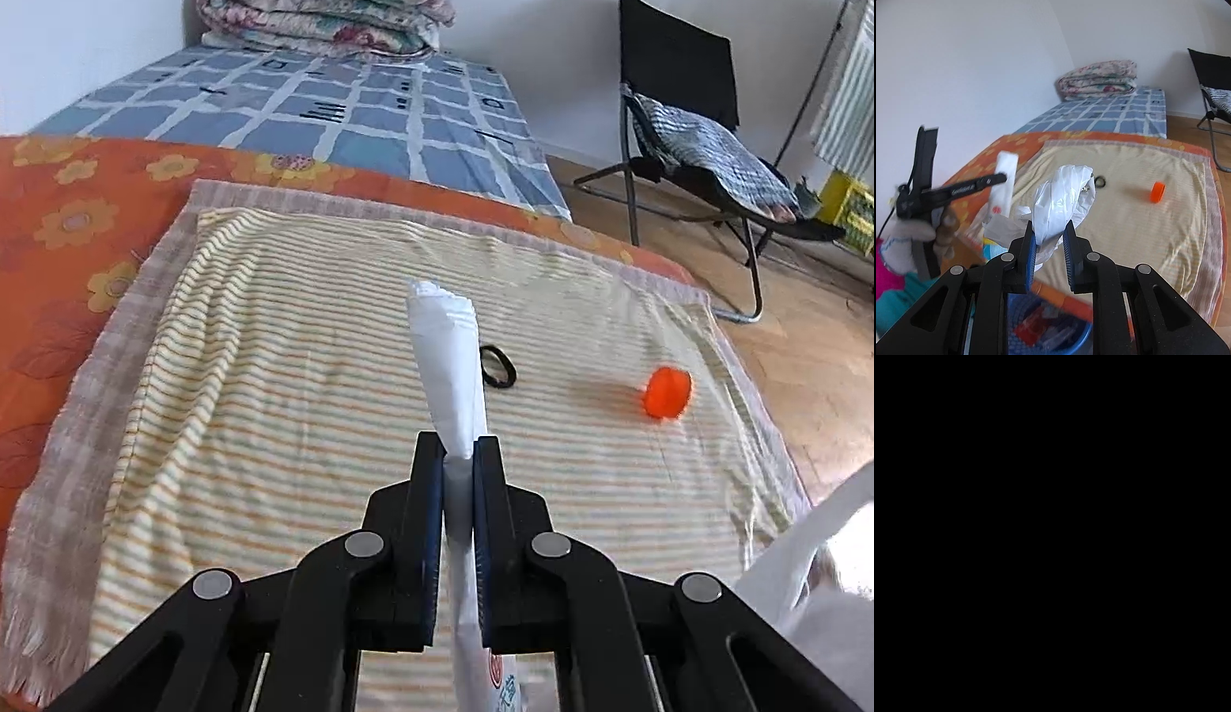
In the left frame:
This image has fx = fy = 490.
**Question:** depth of the folded quilt @ (x=327, y=4) relative to the flat white snack packet @ (x=449, y=348), how much more
Give it in cm. A rough figure will do. Just the number.
**Answer:** 94

**Question:** Looking at this photo, what's the depth of the striped towel @ (x=295, y=380)? Give it in cm. A rough figure will do. Just the number.
**Answer:** 33

**Question:** quick check: the orange bottle cap @ (x=667, y=392) or the black folding chair @ (x=676, y=60) closer to cam?
**Answer:** orange bottle cap

**Question:** camera to pixel (x=55, y=224) distance pls
Give it in cm. A rough figure will do. Just the number.
**Answer:** 39

**Question:** Say the depth of pixel (x=86, y=622). Give it in cm. A rough figure will do. Just the number.
**Answer:** 18

**Question:** Give the depth of pixel (x=617, y=279) relative to the camera. Give it in cm. A rough figure will do. Just the number.
**Answer:** 55

